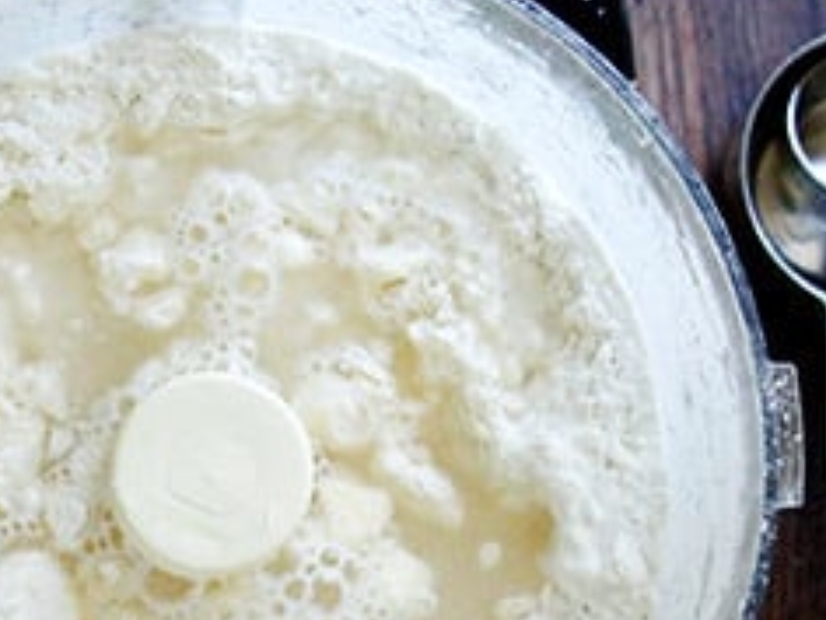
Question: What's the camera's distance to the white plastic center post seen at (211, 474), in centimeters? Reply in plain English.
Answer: Along the camera's viewing axis, the white plastic center post seen at (211, 474) is 65.2 centimeters out.

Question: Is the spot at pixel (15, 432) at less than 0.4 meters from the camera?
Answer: no

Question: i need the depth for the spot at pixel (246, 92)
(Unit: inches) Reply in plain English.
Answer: The estimated depth of the spot at pixel (246, 92) from the camera is 26.1 inches.

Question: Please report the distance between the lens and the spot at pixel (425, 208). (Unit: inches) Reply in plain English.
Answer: From the lens, the spot at pixel (425, 208) is about 26.3 inches away.

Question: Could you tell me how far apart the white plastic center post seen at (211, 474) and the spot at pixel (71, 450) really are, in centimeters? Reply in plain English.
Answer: The estimated distance from the spot at pixel (71, 450) to the white plastic center post seen at (211, 474) is 3.4 centimeters.

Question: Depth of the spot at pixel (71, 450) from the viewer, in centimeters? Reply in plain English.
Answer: The spot at pixel (71, 450) is at a depth of 66.7 centimeters.

